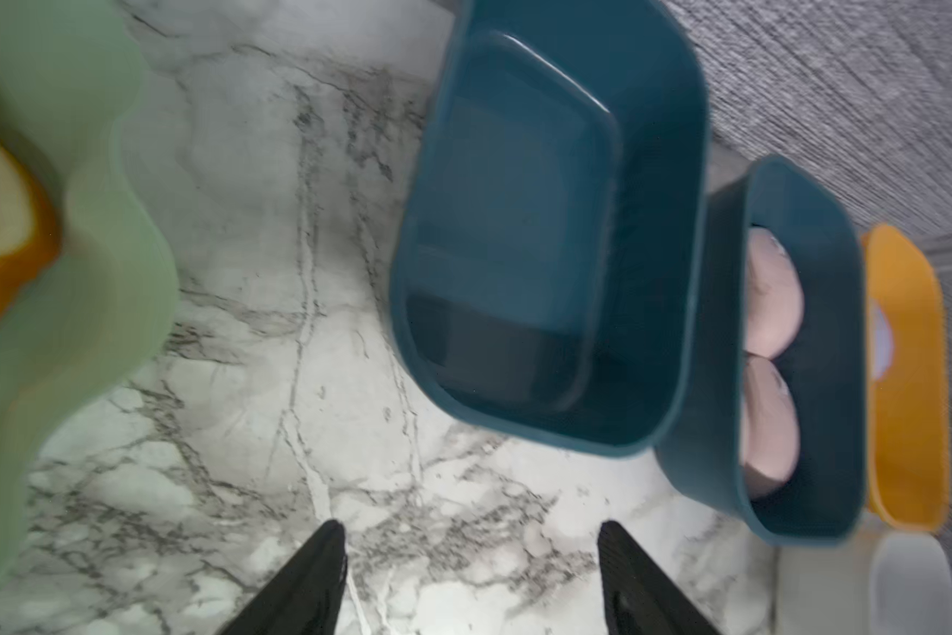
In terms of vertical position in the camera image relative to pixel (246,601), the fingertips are further up.
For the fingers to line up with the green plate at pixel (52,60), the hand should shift 125 mm to the left.
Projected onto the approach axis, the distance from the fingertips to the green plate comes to 72 mm.
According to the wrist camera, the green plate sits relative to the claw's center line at 107 mm up.
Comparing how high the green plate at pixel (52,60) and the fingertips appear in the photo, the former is higher.
